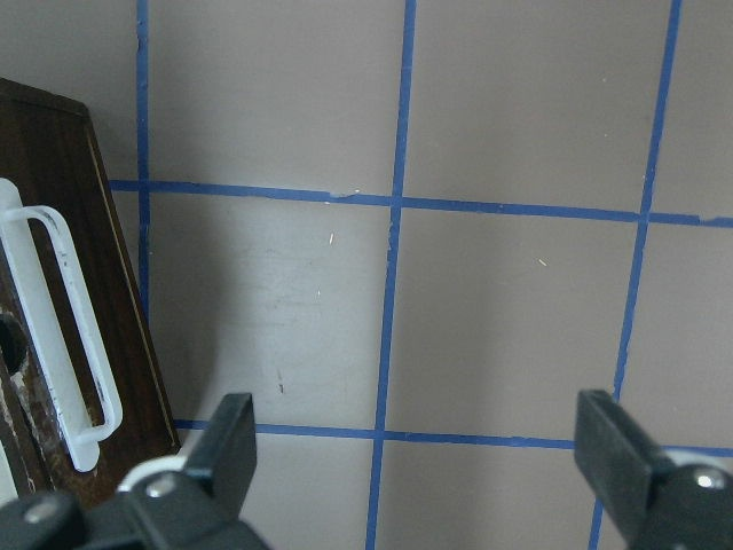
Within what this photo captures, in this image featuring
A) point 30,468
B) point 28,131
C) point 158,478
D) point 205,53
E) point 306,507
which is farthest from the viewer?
point 306,507

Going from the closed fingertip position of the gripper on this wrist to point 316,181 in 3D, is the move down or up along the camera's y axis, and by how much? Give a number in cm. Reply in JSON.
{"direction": "up", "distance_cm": 12.4}

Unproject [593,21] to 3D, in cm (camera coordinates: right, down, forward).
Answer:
(19.5, -22.5, 47.8)

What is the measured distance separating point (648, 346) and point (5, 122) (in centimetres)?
58.1

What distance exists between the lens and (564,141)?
49.6 centimetres

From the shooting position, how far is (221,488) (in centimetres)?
11.3

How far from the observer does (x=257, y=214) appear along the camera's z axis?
1.651ft

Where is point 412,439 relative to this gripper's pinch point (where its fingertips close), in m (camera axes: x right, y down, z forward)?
(0.026, 0.131, 0.386)

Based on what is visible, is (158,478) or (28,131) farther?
(28,131)

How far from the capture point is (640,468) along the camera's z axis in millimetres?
110

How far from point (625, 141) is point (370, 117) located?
238 mm

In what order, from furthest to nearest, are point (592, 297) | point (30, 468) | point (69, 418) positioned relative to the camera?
point (592, 297) > point (69, 418) > point (30, 468)

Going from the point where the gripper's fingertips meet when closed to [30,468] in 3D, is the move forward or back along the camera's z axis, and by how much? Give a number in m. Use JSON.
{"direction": "forward", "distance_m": 0.170}

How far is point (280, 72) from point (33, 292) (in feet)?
0.892

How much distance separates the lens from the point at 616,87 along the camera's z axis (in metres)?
0.488

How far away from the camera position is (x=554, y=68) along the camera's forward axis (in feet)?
1.589

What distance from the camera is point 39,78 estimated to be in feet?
1.569

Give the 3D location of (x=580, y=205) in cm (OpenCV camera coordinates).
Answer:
(19.3, -6.4, 50.7)

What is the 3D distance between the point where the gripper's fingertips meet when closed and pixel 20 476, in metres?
0.291

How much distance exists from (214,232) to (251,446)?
1.290 feet

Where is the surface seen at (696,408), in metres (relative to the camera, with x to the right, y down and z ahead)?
(0.328, 0.138, 0.545)

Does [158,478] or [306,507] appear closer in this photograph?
[158,478]

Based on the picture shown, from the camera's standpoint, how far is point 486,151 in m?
0.497

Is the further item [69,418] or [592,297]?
[592,297]

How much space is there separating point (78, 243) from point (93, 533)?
1.276ft

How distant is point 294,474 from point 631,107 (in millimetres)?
484

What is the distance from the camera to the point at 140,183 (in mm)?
496
